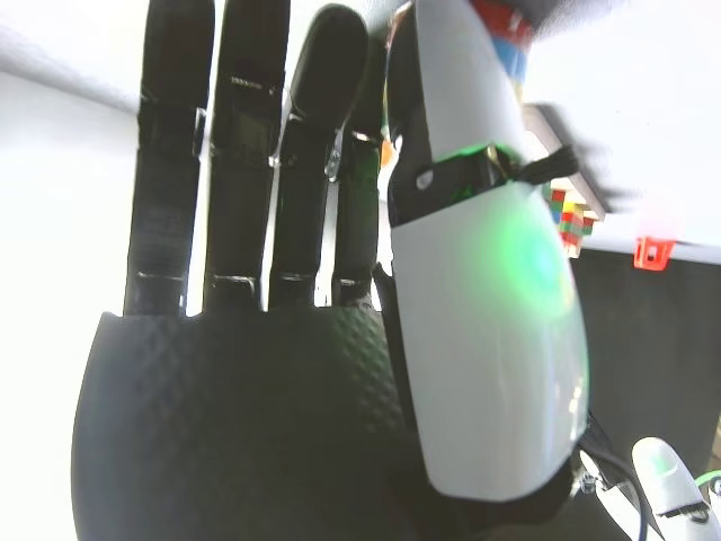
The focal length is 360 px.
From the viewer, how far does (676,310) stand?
856 millimetres

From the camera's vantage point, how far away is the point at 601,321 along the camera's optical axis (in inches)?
33.98

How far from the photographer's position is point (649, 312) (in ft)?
2.82

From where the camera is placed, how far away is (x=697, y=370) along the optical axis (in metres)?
0.84

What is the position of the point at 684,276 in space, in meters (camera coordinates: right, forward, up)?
(0.802, 0.859, 0.010)

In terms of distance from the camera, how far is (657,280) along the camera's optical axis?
862 millimetres

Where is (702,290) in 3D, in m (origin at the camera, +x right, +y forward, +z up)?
(0.848, 0.855, -0.023)

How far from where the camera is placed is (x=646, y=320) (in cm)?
85.7

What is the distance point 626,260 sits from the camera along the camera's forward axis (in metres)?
0.87

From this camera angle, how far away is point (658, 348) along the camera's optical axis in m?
0.85

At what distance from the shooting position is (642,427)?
2.752ft
